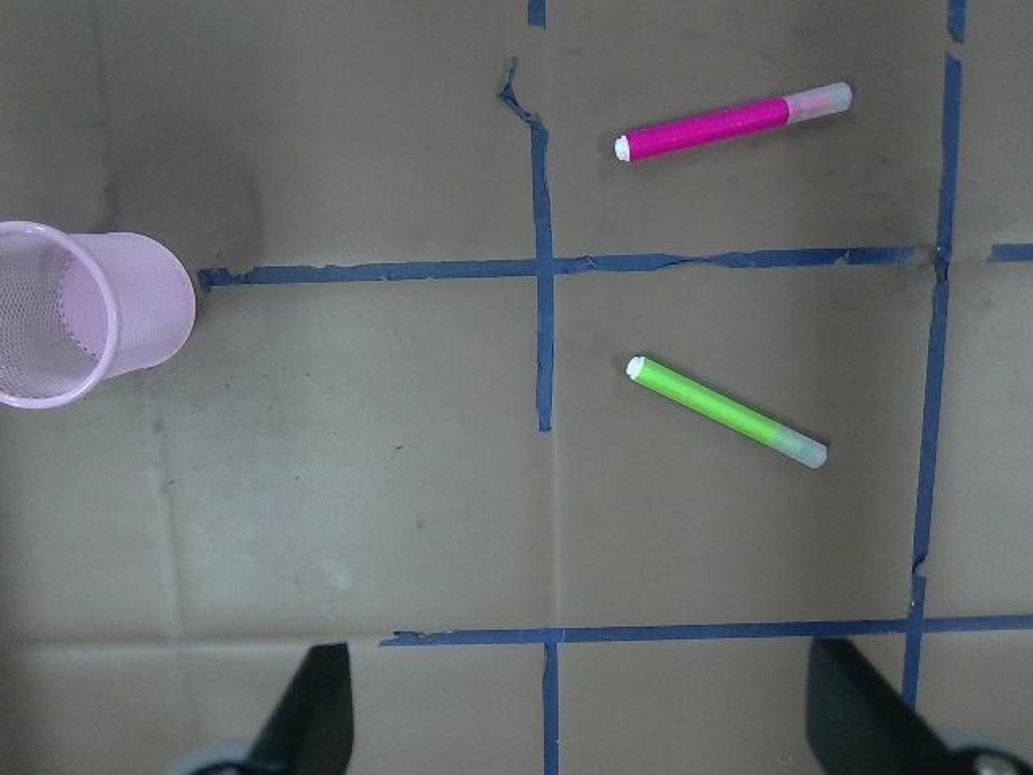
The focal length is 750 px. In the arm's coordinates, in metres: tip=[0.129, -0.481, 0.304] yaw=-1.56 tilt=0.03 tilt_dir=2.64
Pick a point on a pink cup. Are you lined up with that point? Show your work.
Pink cup: at (120, 314)
Where the gripper would land: (548, 421)
Error right in the picture ≈ -0.208 m
Error up in the picture ≈ 0.072 m
Picture right, in the arm's axes = (cos(yaw), sin(yaw)) = (cos(-1.56), sin(-1.56)) = (0.011, -1.000)
Picture up, in the arm's axes = (-sin(yaw), cos(yaw)) = (1.000, 0.011)
Move = error right * picture right + error up * picture up = -0.208 * (0.011, -1.000) + 0.072 * (1.000, 0.011) = (0.070, 0.209) m
Target = tip + move = (0.129, -0.481) + (0.070, 0.209) = (0.199, -0.272) m
Length of the move = sqrt(0.070^2 + 0.209^2) = 0.220 m
Lined up (within 0.02 m)? 0.220 >= 0.02, so no
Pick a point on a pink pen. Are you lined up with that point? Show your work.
Pink pen: at (780, 112)
Where the gripper would land: (548, 421)
Error right in the picture ≈ 0.132 m
Error up in the picture ≈ 0.179 m
Picture right, in the arm's axes = (cos(yaw), sin(yaw)) = (cos(-1.56), sin(-1.56)) = (0.011, -1.000)
Picture up, in the arm's axes = (-sin(yaw), cos(yaw)) = (1.000, 0.011)
Move = error right * picture right + error up * picture up = 0.132 * (0.011, -1.000) + 0.179 * (1.000, 0.011) = (0.180, -0.130) m
Target = tip + move = (0.129, -0.481) + (0.180, -0.130) = (0.309, -0.611) m
Length of the move = sqrt(0.180^2 + (-0.130)^2) = 0.222 m
Lined up (within 0.02 m)? 0.222 >= 0.02, so no
